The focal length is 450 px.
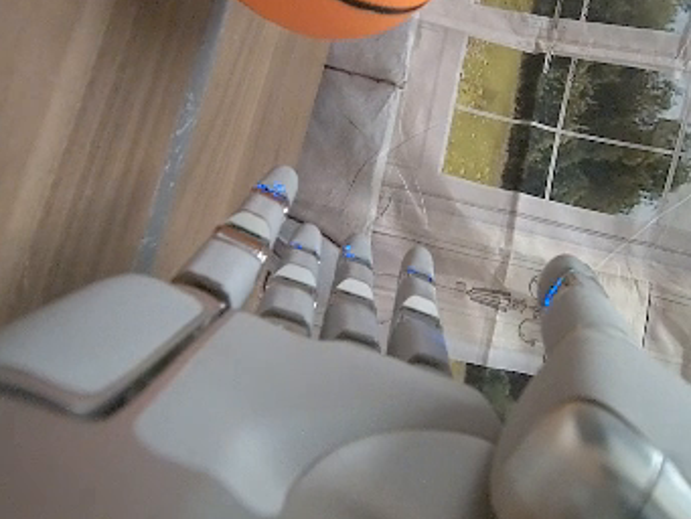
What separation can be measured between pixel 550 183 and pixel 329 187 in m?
0.26

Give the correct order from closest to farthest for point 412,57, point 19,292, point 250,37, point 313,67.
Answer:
point 19,292, point 250,37, point 313,67, point 412,57

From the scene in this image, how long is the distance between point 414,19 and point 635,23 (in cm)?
25.0

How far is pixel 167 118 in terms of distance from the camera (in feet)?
0.72

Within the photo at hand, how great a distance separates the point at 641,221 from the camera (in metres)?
0.47

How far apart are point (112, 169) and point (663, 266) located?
540 mm

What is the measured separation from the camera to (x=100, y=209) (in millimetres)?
191

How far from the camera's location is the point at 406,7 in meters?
0.16

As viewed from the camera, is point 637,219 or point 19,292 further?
point 637,219

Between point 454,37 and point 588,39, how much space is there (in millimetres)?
154

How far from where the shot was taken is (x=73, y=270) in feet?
0.62

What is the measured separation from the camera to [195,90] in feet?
0.78

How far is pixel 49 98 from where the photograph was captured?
5.96 inches

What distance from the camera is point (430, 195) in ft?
1.66

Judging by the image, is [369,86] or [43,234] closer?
[43,234]

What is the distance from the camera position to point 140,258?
0.760 feet

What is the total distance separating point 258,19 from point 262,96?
5.4 centimetres

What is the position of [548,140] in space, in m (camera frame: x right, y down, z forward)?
(0.237, -0.128, 0.489)

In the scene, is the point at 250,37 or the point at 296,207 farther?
the point at 296,207

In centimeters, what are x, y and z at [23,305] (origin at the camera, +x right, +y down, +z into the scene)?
(-10.4, 1.3, 16.7)

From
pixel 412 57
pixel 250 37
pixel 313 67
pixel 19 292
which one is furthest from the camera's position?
pixel 412 57

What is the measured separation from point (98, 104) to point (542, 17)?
49.2 cm

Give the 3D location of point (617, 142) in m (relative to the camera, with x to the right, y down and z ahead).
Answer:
(0.313, -0.124, 0.471)
